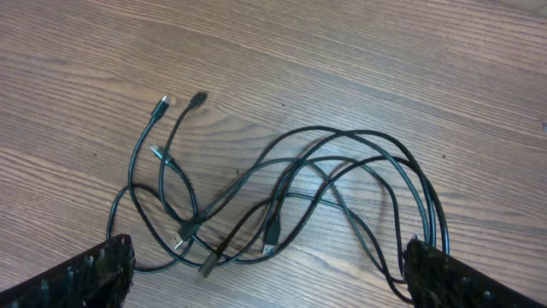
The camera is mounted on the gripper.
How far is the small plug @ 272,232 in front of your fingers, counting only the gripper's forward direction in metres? 0.180
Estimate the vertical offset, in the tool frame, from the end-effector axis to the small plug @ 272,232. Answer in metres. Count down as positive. 0.152
